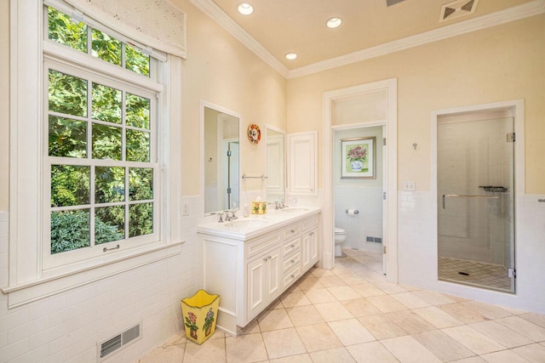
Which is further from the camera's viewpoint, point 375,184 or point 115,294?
point 375,184

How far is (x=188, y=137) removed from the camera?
2.00 metres

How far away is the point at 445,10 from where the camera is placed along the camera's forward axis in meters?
2.25

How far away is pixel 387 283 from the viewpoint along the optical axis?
282cm

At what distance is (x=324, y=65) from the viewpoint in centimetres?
326

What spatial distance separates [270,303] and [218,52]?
8.26 feet

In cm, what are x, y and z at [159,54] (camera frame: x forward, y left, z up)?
(178, 87, 98)

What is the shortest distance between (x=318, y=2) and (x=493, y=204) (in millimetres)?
2873

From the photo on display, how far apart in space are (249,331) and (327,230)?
5.75ft

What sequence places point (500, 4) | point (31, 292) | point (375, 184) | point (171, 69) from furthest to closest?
point (375, 184) → point (500, 4) → point (171, 69) → point (31, 292)

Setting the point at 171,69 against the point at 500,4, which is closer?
the point at 171,69

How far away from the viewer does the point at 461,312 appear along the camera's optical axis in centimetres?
223

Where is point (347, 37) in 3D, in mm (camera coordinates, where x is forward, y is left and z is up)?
(2703, -887, 1694)

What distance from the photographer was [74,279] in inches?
52.2

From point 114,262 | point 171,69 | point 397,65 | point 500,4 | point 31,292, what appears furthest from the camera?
point 397,65

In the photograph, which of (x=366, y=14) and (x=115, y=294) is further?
(x=366, y=14)

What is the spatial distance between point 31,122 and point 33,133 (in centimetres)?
5

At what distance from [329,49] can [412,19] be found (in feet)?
2.98

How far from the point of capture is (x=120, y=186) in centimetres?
164

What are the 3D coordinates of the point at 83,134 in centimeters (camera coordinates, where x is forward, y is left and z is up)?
(145, 119, 29)

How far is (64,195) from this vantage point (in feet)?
4.44

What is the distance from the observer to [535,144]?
222 cm

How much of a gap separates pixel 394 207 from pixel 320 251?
116 cm
